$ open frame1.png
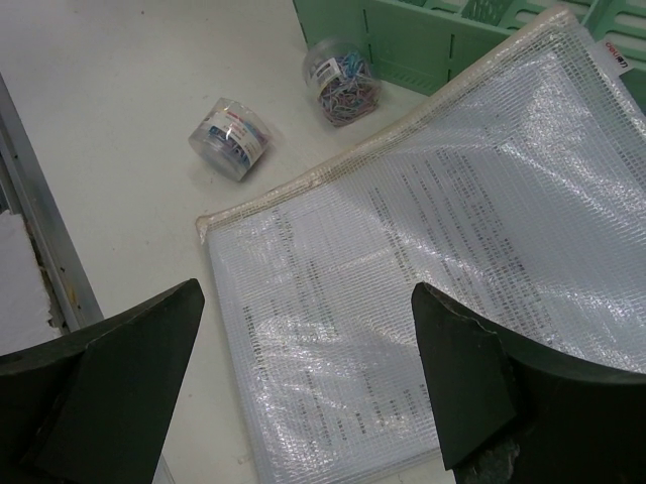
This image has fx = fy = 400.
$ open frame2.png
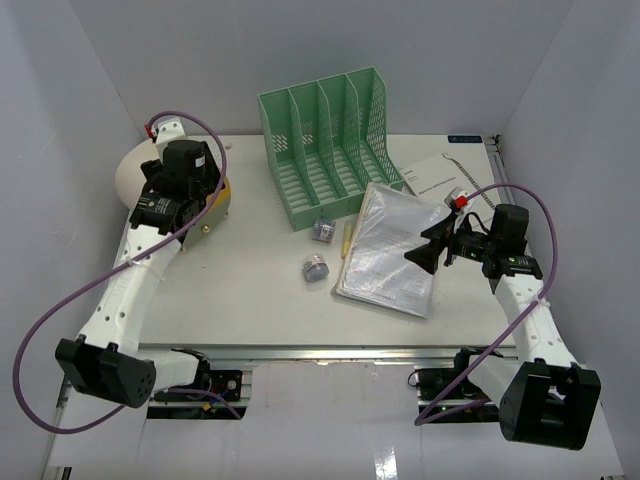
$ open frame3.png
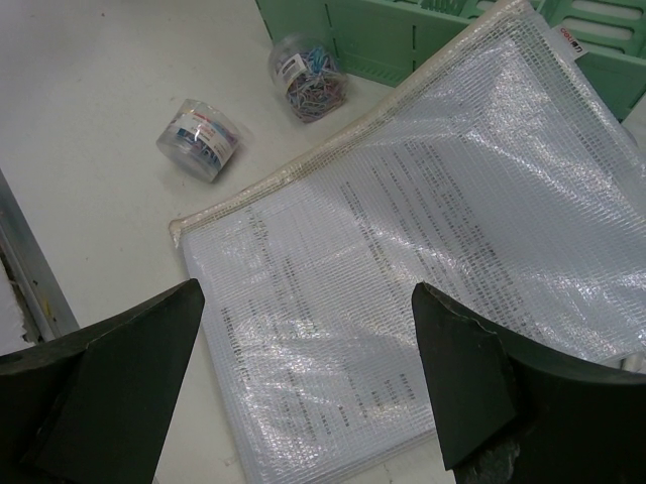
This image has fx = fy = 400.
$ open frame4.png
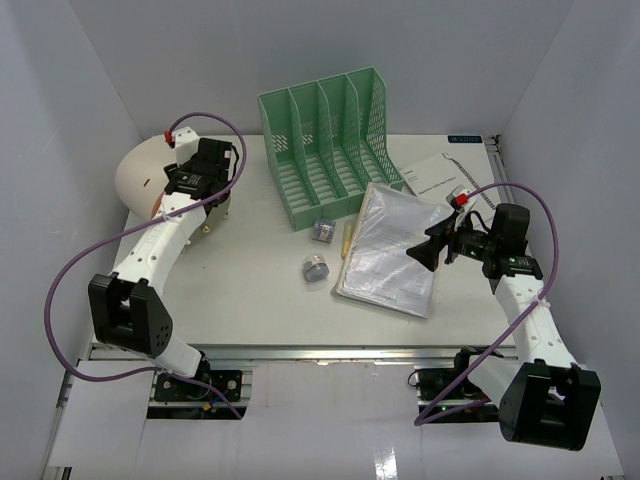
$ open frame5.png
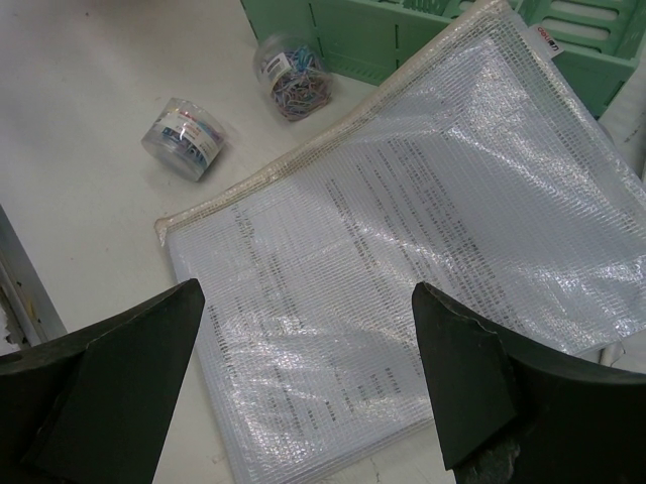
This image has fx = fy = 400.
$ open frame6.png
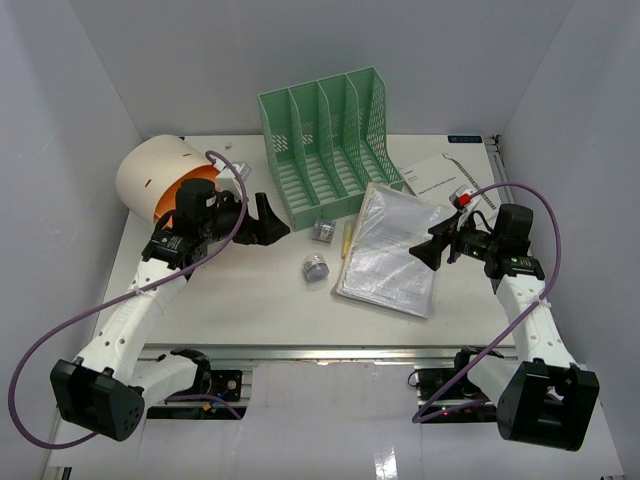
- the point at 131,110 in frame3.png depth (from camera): 44.0 centimetres
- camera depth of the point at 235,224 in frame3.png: 33.7 centimetres
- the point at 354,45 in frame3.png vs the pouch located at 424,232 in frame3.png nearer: the pouch located at 424,232 in frame3.png
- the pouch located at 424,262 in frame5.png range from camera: 28.9 centimetres
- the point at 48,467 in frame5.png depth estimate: 7.1 centimetres
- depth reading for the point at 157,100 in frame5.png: 42.9 centimetres
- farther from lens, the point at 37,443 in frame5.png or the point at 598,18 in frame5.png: the point at 598,18 in frame5.png
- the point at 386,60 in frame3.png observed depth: 34.9 centimetres
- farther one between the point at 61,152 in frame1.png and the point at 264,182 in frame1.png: the point at 61,152 in frame1.png
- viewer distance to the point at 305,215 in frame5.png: 32.3 centimetres
